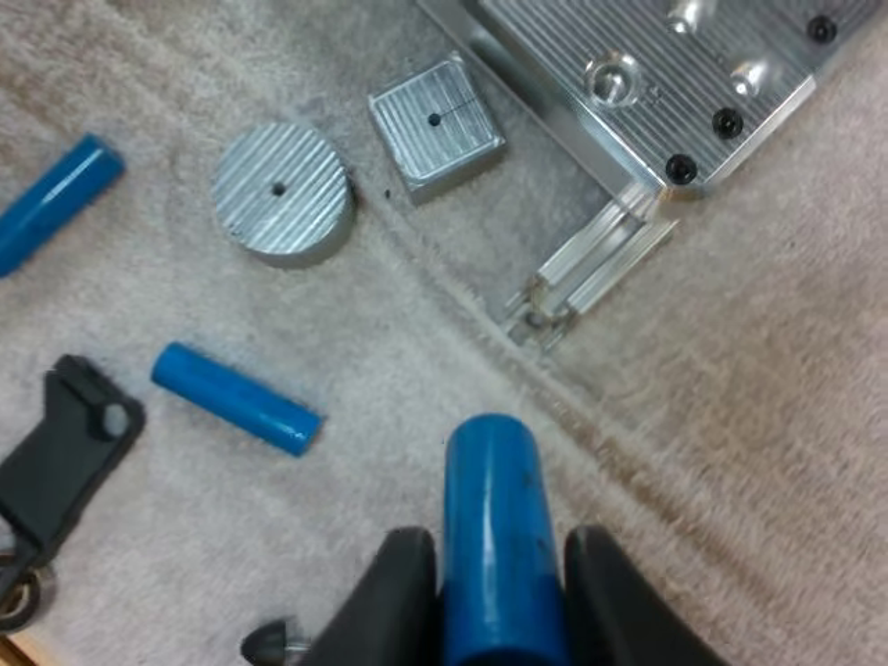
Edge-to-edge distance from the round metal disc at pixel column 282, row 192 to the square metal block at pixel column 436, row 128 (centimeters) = 1.7cm
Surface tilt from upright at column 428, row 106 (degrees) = 87°
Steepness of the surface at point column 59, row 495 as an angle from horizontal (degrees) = 6°
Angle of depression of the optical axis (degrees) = 85°
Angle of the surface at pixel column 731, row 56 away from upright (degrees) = 88°
